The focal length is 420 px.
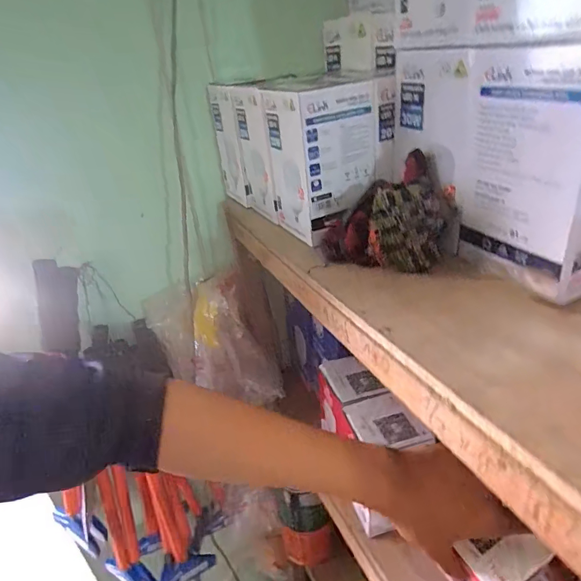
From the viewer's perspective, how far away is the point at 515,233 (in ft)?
1.10

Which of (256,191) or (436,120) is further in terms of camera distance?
(256,191)

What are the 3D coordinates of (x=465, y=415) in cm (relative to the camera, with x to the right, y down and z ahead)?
(10.2, 7.3, 24.6)

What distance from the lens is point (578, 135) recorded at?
273mm

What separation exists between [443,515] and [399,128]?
36.5cm

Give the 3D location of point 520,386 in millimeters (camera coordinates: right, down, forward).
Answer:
(134, 56, 247)

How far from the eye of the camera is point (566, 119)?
276mm

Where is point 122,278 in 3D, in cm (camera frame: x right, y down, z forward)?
(-24.9, -1.8, 62.4)

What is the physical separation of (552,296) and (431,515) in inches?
8.06

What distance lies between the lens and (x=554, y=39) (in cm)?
26.6

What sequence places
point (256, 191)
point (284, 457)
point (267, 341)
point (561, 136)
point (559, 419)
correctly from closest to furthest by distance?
1. point (559, 419)
2. point (561, 136)
3. point (284, 457)
4. point (256, 191)
5. point (267, 341)

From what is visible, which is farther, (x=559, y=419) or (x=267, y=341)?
(x=267, y=341)

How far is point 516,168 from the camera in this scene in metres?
0.32

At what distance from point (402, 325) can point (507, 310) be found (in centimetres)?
8.0

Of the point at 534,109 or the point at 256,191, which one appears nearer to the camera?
the point at 534,109

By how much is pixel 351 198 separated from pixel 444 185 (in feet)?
0.32

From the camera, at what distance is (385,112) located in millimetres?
428

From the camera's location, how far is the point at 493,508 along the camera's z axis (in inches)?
13.85

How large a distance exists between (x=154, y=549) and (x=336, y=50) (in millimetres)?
921

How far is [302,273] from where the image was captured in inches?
16.24

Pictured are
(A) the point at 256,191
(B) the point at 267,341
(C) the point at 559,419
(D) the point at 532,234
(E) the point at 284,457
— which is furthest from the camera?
(B) the point at 267,341

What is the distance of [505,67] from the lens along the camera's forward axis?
0.991 feet

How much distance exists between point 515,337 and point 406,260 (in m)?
0.11
